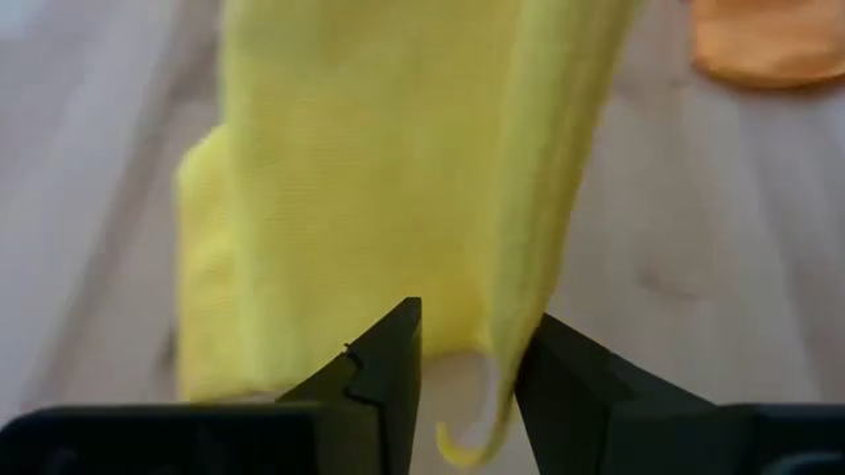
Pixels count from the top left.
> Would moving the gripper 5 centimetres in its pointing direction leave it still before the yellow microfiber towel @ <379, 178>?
yes
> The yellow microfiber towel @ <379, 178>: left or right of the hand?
Confirmed: left.
